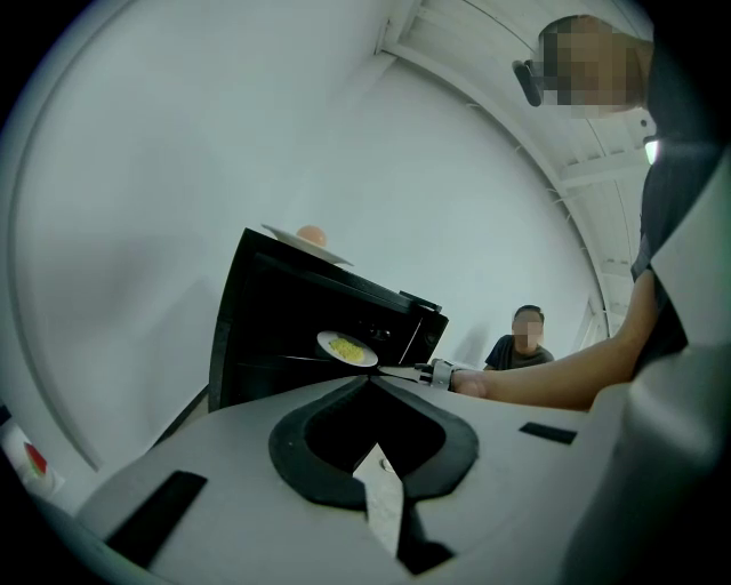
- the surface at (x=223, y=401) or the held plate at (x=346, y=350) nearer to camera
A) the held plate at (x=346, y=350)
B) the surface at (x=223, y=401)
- B
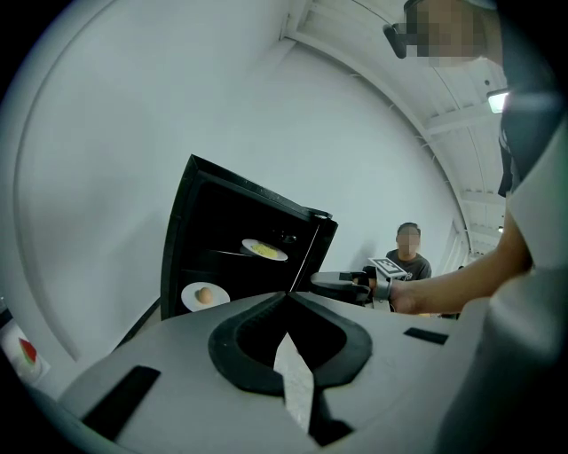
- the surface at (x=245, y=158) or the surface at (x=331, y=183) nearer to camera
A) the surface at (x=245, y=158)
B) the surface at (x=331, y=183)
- A
